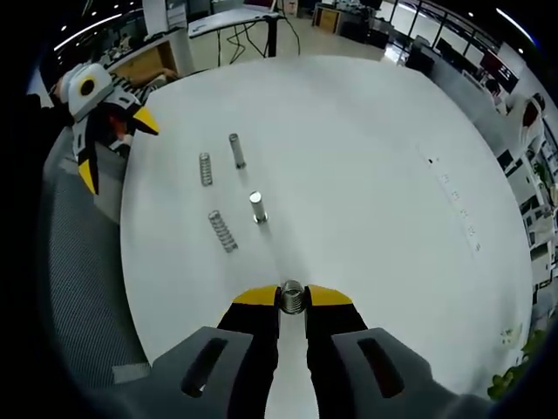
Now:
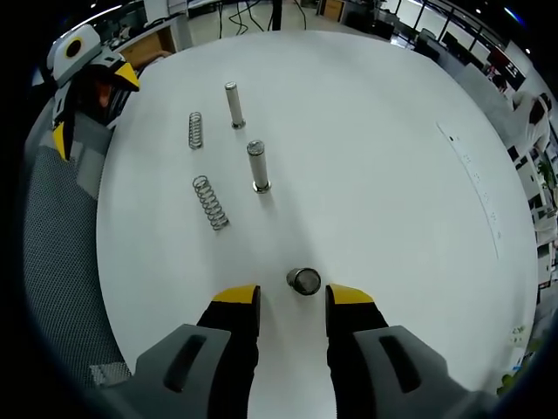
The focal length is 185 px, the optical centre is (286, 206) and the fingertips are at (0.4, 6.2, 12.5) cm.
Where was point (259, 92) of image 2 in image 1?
[257, 132]
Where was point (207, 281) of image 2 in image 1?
[222, 290]
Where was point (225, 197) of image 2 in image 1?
[233, 226]
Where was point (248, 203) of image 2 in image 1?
[251, 230]
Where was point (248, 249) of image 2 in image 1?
[252, 266]
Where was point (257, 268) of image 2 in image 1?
[259, 280]
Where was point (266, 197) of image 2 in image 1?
[265, 226]
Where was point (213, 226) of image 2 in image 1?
[225, 249]
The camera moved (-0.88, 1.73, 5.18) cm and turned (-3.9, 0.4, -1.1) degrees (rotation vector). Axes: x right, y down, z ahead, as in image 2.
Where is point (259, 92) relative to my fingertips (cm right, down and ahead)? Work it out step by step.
In image 1: (257, 132)
Lens distortion: too large to triangulate
Estimated depth ≈ 22.2 cm
Right of the camera ≈ -3.7 cm
Down from the camera ≈ -15.9 cm
Offset = (right, down, depth) - fingertips = (-3.7, -15.9, 22.2) - (0.4, 6.2, 12.5) = (-4.1, -22.1, 9.7) cm
Is that point where the fingertips would close? no
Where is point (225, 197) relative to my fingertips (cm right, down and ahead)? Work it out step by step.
In image 1: (233, 226)
Lens distortion: too large to triangulate
Estimated depth ≈ 16.2 cm
Right of the camera ≈ -5.5 cm
Down from the camera ≈ -0.8 cm
Offset = (right, down, depth) - fingertips = (-5.5, -0.8, 16.2) - (0.4, 6.2, 12.5) = (-5.9, -7.0, 3.7) cm
Is that point where the fingertips would close? no
